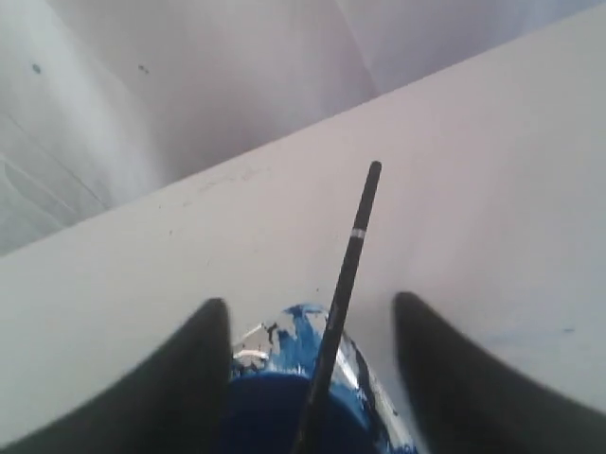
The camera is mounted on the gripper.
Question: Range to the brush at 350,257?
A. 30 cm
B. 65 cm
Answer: A

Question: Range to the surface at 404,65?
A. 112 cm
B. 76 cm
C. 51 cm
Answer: C

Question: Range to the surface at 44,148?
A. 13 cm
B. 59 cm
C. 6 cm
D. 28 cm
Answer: B

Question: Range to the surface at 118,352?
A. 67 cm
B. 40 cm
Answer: B

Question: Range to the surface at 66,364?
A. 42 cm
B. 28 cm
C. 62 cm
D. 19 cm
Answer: A

